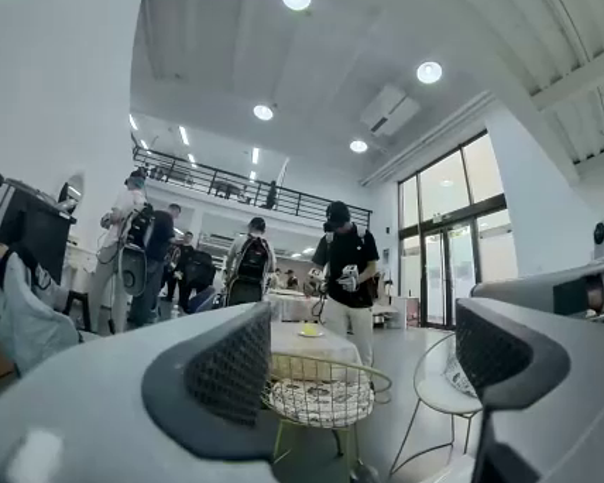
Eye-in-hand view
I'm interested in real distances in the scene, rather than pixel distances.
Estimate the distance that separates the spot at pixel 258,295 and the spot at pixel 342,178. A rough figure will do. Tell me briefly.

~19 feet

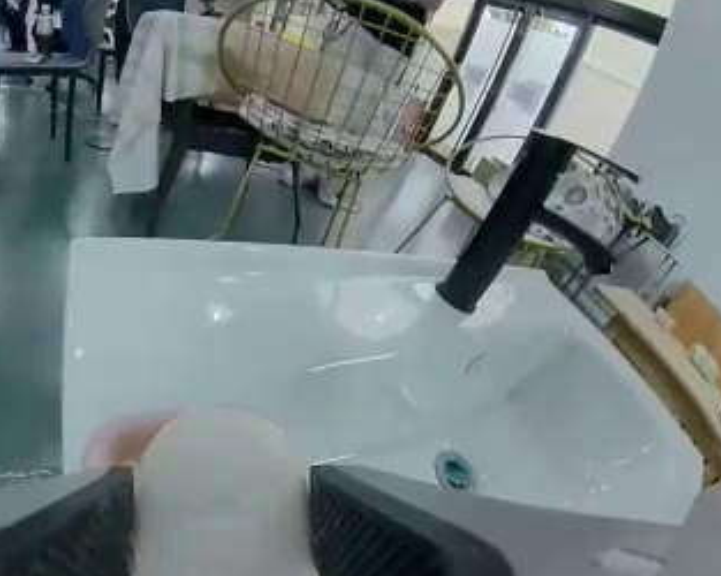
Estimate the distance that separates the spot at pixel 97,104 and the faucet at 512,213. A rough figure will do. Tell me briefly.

~8 feet

